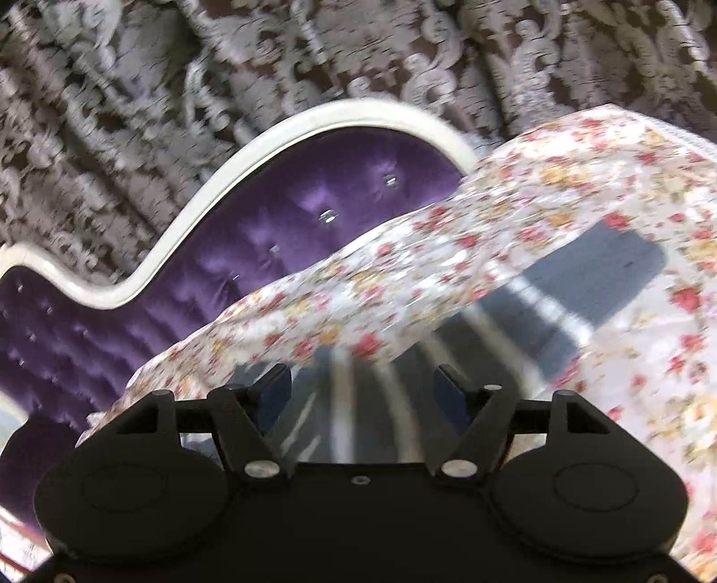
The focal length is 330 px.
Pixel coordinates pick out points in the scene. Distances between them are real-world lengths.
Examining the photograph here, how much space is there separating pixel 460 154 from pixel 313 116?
211 mm

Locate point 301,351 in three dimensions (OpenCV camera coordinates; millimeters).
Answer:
(-60, 59, 323)

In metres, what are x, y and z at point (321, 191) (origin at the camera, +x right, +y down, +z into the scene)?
(-0.053, -0.133, 0.429)

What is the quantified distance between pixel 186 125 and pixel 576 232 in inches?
19.40

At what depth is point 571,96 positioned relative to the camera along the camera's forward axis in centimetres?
35.3

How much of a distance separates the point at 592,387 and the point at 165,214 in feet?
1.99

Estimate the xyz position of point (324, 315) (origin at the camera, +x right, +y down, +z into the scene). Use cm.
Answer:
(-4.0, 2.4, 34.9)

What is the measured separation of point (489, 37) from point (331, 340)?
1.415 ft

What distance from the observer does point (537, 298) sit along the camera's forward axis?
198mm

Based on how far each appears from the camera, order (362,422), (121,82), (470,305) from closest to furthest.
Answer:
(362,422) → (470,305) → (121,82)

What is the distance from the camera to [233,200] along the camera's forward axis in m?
0.45

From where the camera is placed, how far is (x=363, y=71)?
0.38 m

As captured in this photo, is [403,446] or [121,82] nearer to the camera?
[403,446]

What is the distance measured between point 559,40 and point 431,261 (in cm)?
37.7

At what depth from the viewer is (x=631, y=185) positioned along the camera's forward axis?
0.722 ft

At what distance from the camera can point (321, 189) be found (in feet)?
1.40

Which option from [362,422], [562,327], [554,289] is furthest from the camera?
[362,422]

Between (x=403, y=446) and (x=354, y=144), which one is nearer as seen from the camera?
(x=403, y=446)

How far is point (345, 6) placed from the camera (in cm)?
31.0

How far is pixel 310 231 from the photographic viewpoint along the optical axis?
45.3 centimetres

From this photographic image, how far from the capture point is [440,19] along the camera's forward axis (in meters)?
0.32

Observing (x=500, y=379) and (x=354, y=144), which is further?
(x=354, y=144)

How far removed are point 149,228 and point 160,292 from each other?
0.390ft
